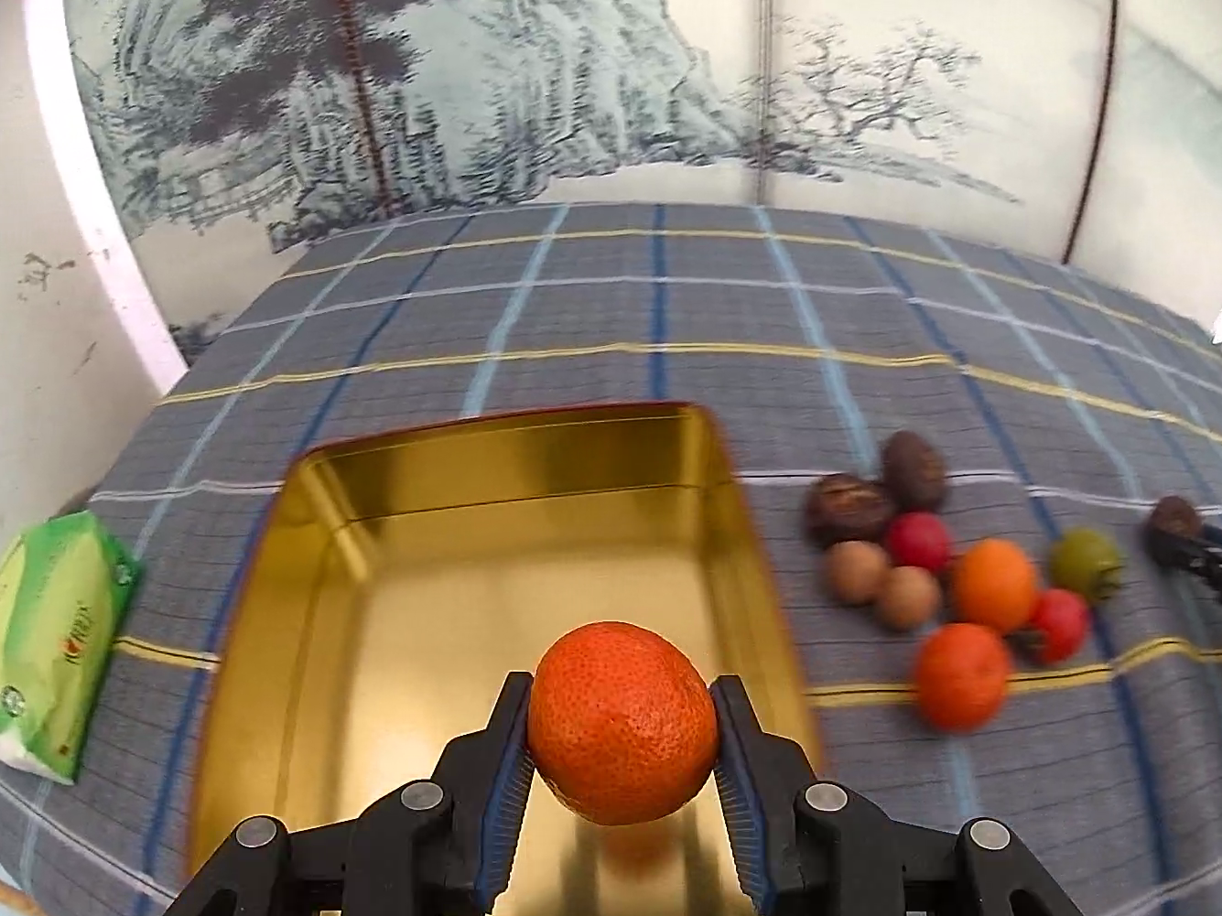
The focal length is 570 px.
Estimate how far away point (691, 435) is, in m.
0.22
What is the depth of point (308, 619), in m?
0.21
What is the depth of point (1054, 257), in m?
0.57
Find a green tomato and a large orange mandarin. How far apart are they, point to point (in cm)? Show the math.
Green tomato: at (1084, 565), depth: about 18.4 cm
Large orange mandarin: at (621, 714), depth: about 9.4 cm
Gap in the image plane: about 20.2 cm
Depth gap = 18.4 - 9.4 = 9.0 cm
Total distance = sqrt(gap in the image plane^2 + depth gap^2) = sqrt(20.2^2 + 9.0^2) = 22.1 cm
